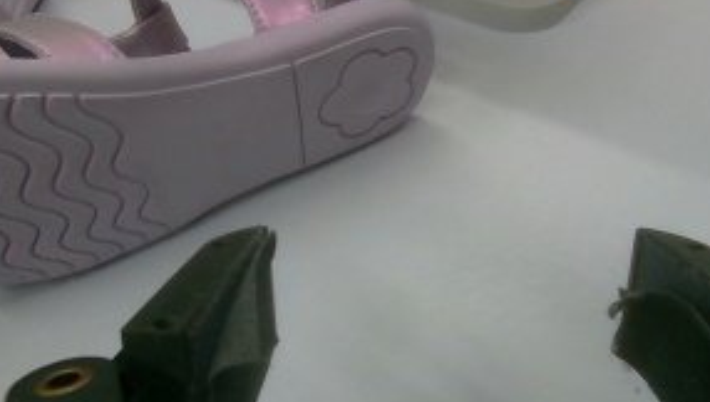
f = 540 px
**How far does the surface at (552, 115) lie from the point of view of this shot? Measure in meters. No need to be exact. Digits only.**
0.21

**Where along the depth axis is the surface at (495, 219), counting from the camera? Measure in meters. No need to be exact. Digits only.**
0.18

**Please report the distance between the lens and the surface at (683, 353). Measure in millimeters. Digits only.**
74

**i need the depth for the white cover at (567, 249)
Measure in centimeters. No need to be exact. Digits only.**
17

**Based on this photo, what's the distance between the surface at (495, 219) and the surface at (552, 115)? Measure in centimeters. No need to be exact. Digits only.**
6

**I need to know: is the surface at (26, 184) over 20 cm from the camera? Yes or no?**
no

